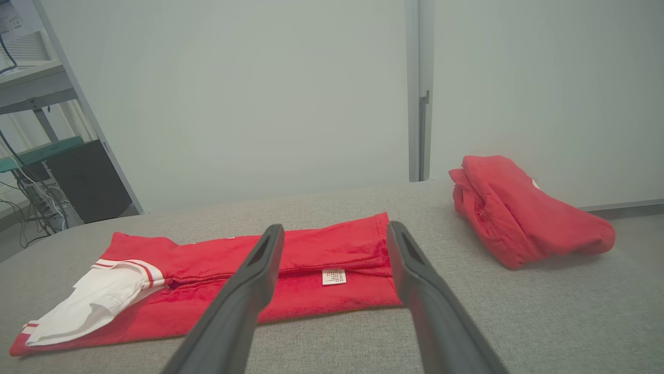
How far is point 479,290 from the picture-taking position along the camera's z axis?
9.81 inches

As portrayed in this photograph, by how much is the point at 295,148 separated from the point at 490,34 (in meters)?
0.587

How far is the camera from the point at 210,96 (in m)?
0.730

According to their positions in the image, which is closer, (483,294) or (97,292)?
(483,294)

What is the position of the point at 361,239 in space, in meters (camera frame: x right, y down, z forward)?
(0.036, 0.037, 0.303)

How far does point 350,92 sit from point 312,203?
0.400 metres

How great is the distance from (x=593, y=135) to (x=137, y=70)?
4.338 ft

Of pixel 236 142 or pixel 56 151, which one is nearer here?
pixel 236 142

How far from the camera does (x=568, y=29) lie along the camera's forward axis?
1.955 feet

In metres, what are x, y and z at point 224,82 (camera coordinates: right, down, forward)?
(-0.298, -0.350, 0.711)

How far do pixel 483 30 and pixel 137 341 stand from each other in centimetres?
88.8

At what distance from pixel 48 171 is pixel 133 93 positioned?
94.4 cm

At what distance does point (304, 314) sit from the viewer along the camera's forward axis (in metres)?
0.246

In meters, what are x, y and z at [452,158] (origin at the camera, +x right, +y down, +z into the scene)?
(0.370, -0.152, 0.775)

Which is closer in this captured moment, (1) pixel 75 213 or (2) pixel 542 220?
(2) pixel 542 220

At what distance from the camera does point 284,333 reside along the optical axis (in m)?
0.237

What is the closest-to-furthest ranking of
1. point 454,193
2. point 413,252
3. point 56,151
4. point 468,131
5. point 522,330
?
point 413,252, point 522,330, point 454,193, point 468,131, point 56,151

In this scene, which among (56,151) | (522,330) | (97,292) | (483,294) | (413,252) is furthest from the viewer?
(56,151)

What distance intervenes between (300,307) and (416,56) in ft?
2.248

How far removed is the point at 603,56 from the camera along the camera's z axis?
615 mm

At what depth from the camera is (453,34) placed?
62.7cm

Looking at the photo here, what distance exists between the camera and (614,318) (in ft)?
0.680

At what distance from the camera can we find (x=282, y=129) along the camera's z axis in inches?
29.95
